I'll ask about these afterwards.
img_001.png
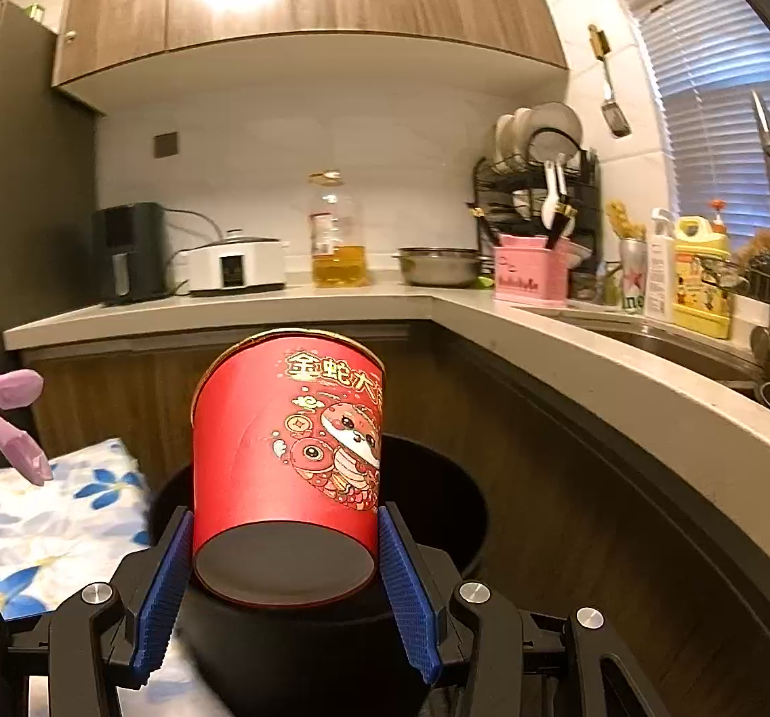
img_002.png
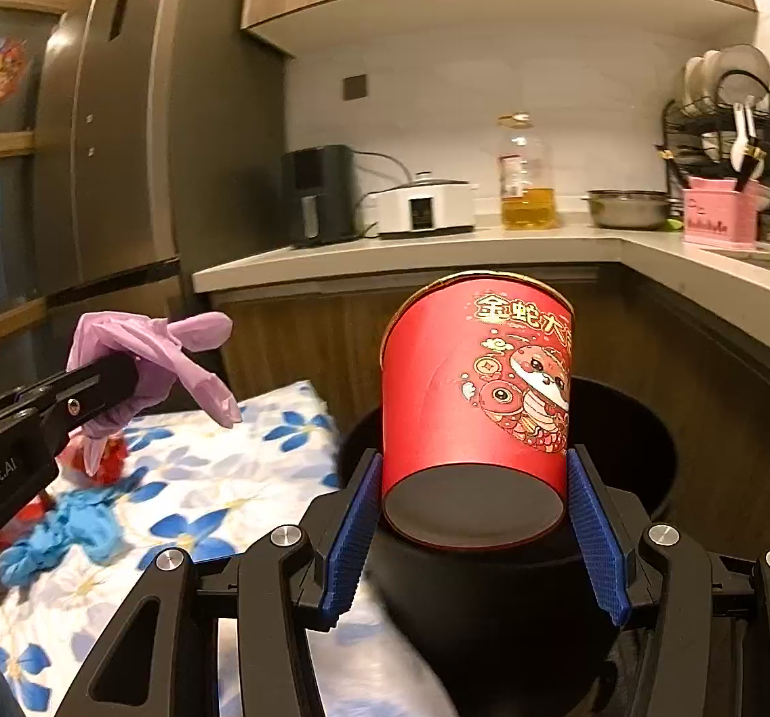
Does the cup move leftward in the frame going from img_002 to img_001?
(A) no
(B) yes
(B)
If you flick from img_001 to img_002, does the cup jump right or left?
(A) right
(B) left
(A)
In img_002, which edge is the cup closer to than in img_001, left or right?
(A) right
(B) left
(A)
